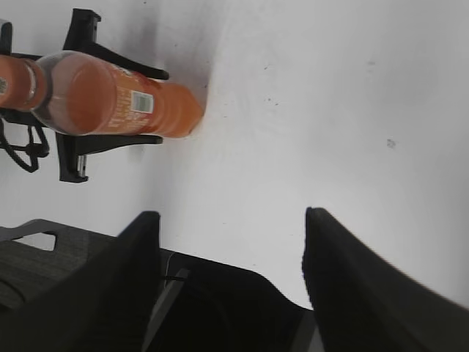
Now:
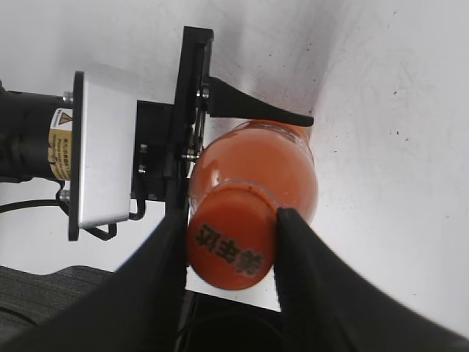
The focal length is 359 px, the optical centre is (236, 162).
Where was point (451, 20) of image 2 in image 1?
[302, 9]
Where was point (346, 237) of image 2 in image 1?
[235, 187]
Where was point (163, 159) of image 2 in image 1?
hidden
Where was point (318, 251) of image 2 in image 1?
on the gripper
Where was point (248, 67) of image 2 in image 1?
[161, 55]
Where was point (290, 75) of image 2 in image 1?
[190, 59]
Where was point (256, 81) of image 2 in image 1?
[167, 65]
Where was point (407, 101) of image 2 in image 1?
[274, 74]
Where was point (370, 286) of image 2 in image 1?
on the gripper
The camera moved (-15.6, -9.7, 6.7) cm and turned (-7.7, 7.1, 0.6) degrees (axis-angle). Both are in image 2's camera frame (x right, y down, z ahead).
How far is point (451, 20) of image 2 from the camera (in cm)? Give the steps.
Match in image 1: (302, 9)
Lens distortion: small
With the camera's turn undone = (302, 9) rotated by (7.7, -7.1, -0.6) degrees = (258, -49)
Parallax in x = 258 - 451 = -193 px
Pixels from centre = 258 - 236 = 22 px
Depth = (focal length · move right - pixels from centre · move ahead) / parallax = (359 · (-15.6) - 22 · 6.7) / (-193) = (-5600.4 - 147.4) / (-193) = -5747.8 / (-193) = 29.8 cm
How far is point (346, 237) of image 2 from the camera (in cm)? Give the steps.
Match in image 1: (235, 187)
Lens distortion: small
With the camera's turn undone = (235, 187) rotated by (7.7, -7.1, -0.6) degrees = (190, 139)
Parallax in x = 190 - 346 = -156 px
Pixels from centre = 190 - 236 = -46 px
Depth = (focal length · move right - pixels from centre · move ahead) / parallax = (359 · (-15.6) - (-46) · 6.7) / (-156) = (-5600.4 - (-308.2)) / (-156) = -5292.2 / (-156) = 33.9 cm
